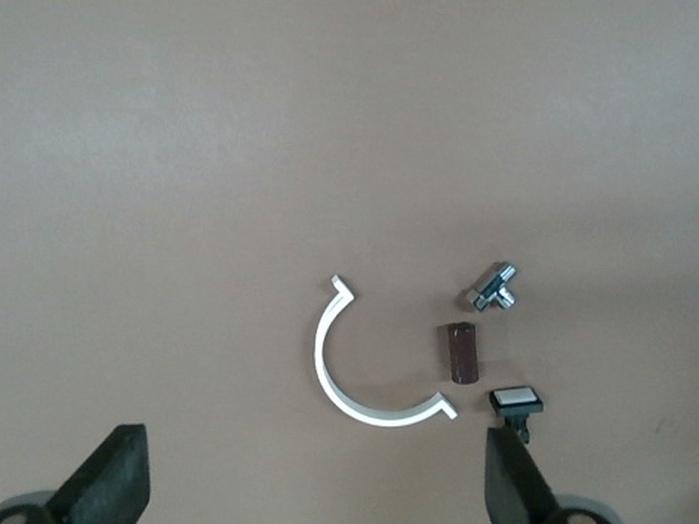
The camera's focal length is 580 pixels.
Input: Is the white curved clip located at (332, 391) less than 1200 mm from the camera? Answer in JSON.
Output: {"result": true}
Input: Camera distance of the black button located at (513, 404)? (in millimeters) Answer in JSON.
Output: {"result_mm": 616}
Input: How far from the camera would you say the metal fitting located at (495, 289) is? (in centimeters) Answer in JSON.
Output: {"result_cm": 60.6}
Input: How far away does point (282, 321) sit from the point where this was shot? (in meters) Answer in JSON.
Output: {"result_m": 0.621}
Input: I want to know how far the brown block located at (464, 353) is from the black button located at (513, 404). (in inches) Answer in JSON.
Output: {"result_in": 3.1}
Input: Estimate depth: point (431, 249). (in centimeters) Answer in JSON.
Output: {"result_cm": 61.5}
